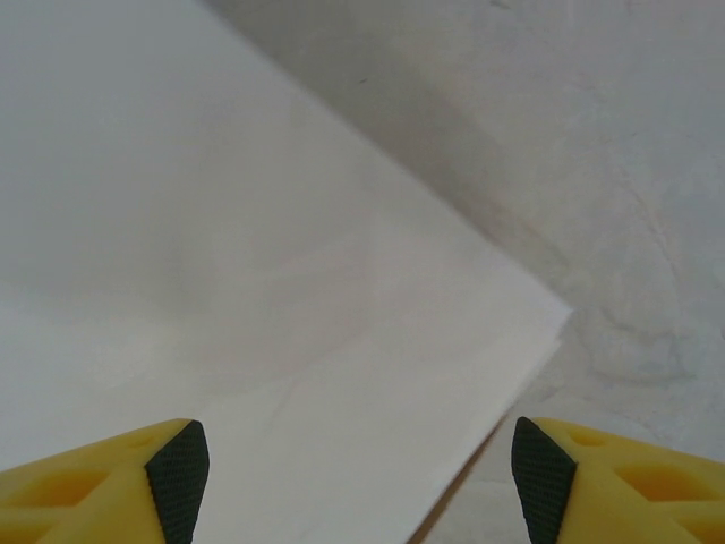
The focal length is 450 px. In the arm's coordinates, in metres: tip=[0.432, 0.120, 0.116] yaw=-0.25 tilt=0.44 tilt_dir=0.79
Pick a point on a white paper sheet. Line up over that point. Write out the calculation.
White paper sheet: at (220, 261)
Spot straight below the gripper: (331, 389)
Gap right in the image ≈ -0.029 m
Gap up in the image ≈ 0.036 m
Image right, in the arm's axes = (cos(yaw), sin(yaw)) = (cos(-0.25), sin(-0.25)) = (0.969, -0.247)
Image up, in the arm's axes = (-sin(yaw), cos(yaw)) = (0.247, 0.969)
Move = gap right × image right + gap up × image up = -0.029 × (0.969, -0.247) + 0.036 × (0.247, 0.969) = (-0.019, 0.042) m
Goal = tip + move = (0.432, 0.120) + (-0.019, 0.042) = (0.413, 0.162) m
Distance to move = √((-0.019)² + 0.042²) = 0.046 m
Already lined up (within 0.02 m)? 0.046 ≥ 0.02, so no
